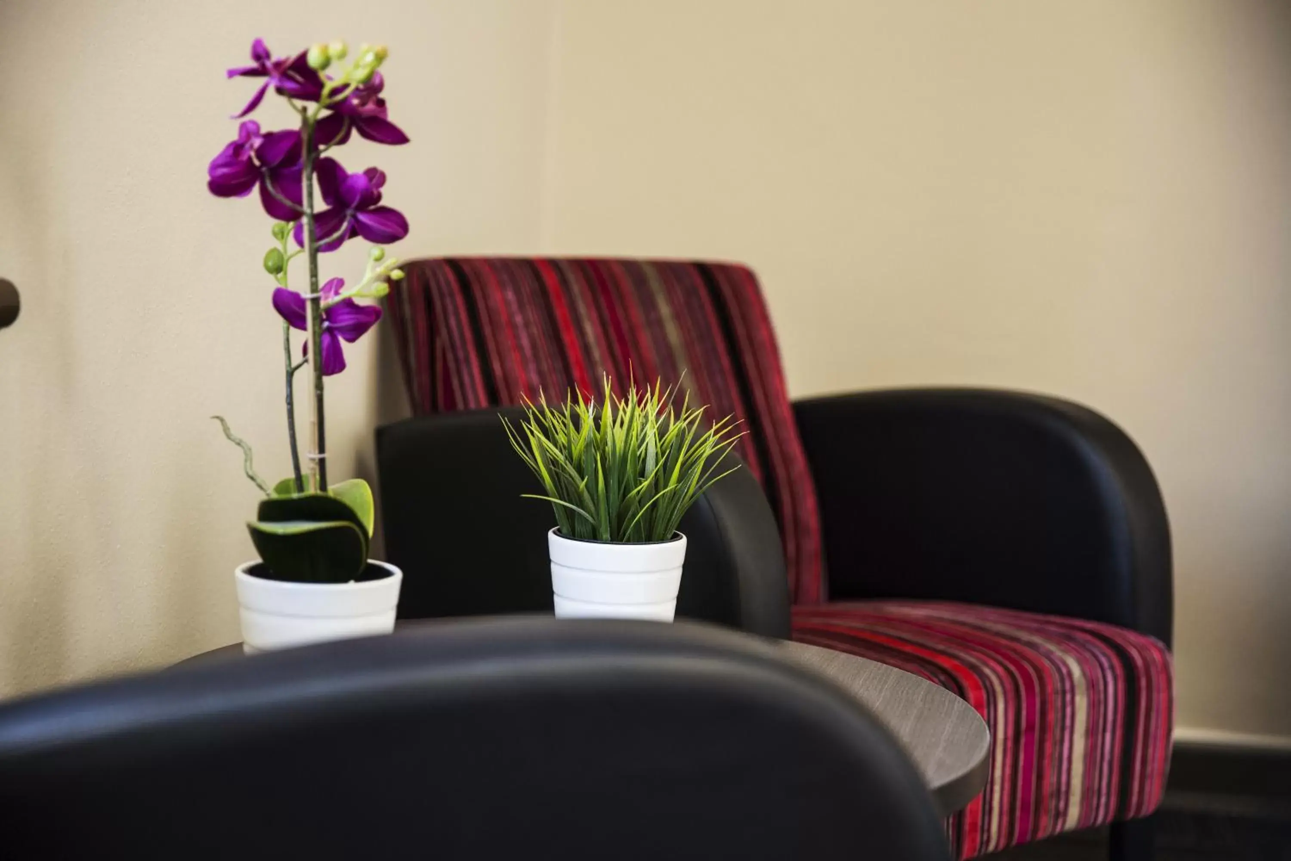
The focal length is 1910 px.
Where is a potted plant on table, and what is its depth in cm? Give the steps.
Location: (327, 313)
Edge pixels: (311, 638), (316, 49)
Size in the image = √((316 − 311)² + (638 − 49)²) = 589 px
True size ≈ 43.9 cm
Depth = focal length × true size ÷ size in the image = 1910 × 43.9 ÷ 589 = 142.4 cm
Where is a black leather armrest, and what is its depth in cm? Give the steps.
Location: (509, 529)
Edge pixels: (381, 498), (784, 576)
Size in the image = √((784 − 381)² + (576 − 498)²) = 410 px
True size ≈ 42.5 cm
Depth = focal length × true size ÷ size in the image = 1910 × 42.5 ÷ 410 = 198.0 cm
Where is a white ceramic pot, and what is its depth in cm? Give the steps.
Location: (314, 609)
Edge pixels: (242, 613), (398, 603)
Size in the image = √((398 − 242)² + (613 − 603)²) = 156 px
True size ≈ 11.4 cm
Depth = focal length × true size ÷ size in the image = 1910 × 11.4 ÷ 156 = 139.6 cm
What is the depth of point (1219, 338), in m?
2.825
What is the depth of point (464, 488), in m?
2.003
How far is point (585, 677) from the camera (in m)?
1.187
